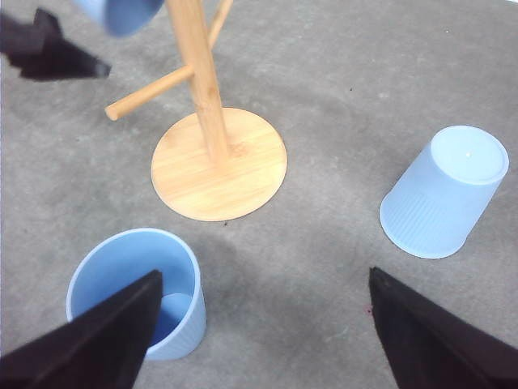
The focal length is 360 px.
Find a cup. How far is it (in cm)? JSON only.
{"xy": [430, 211], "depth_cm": 30.0}
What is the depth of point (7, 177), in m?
0.414
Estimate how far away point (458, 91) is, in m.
0.458
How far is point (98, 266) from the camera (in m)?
0.253
